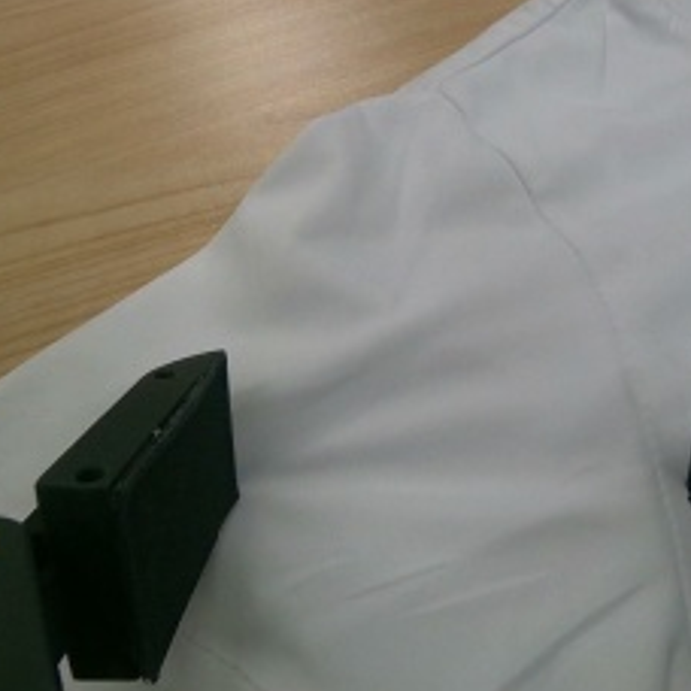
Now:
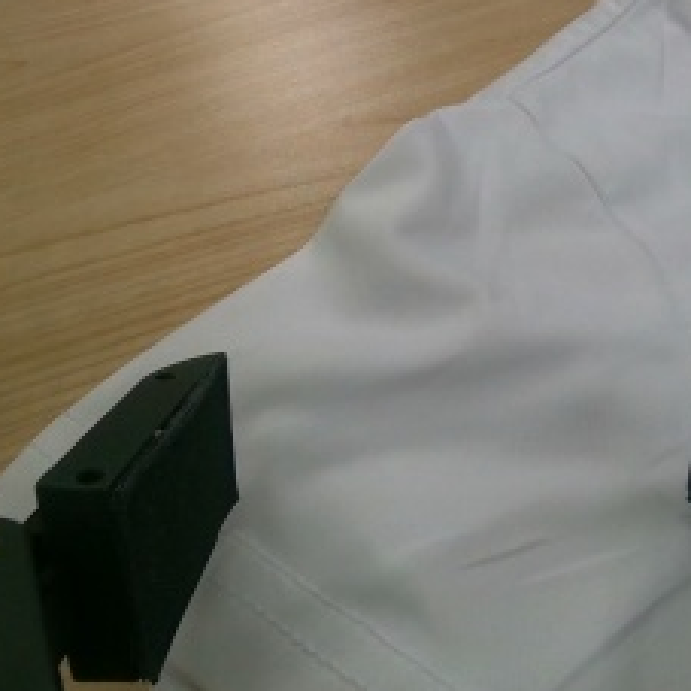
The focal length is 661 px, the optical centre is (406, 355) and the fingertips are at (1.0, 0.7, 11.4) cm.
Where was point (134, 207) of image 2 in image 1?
[35, 210]
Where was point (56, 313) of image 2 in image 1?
out of view
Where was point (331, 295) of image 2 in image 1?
[223, 305]
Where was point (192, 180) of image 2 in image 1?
[100, 180]
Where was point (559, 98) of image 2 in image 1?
[491, 90]
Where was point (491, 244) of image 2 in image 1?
[409, 245]
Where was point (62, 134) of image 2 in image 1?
out of view
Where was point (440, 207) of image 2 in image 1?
[349, 208]
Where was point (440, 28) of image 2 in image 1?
[375, 20]
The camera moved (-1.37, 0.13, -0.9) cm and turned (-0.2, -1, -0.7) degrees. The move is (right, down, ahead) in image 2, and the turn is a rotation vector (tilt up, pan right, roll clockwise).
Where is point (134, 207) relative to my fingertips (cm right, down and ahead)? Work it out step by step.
In image 1: (35, 210)
Lens distortion: small
Corrected for the turn = (35, 210) rotated by (0.2, 1, 0.7) degrees = (52, 205)
Parallax in x = 52 - 134 = -82 px
Pixels from centre = 52 - 406 = -354 px
Depth = (focal length · move right - pixels from centre · move ahead) / parallax = (661 · (-1.37) - (-354) · (-0.9)) / (-82) = (-905.57 - 318.6) / (-82) = -1224.17 / (-82) = 14.9 cm
Right of the camera = (x - centre x) · depth / focal length = (134 - 406) · 14.9 / 661 = -6.1 cm
Down from the camera = (y - centre y) · depth / focal length = (207 - 355) · 14.9 / 661 = -3.3 cm
Offset = (right, down, depth) - fingertips = (-6.1, -3.3, 14.9) - (1.0, 0.7, 11.4) = (-7.1, -4.0, 3.5) cm
Would the fingertips close on that exact spot? no
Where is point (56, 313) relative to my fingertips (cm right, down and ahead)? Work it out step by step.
In image 1: out of view, so can't triangulate
Depth by eye ≈ 12.9 cm
Right of the camera = (x - centre x) · depth / focal length = (56 - 406) · 12.9 / 661 = -6.8 cm
Down from the camera = (y - centre y) · depth / focal length = (313 - 355) · 12.9 / 661 = -0.8 cm
Offset = (right, down, depth) - fingertips = (-6.8, -0.8, 12.9) - (1.0, 0.7, 11.4) = (-7.8, -1.5, 1.5) cm
Would the fingertips close on that exact spot? no
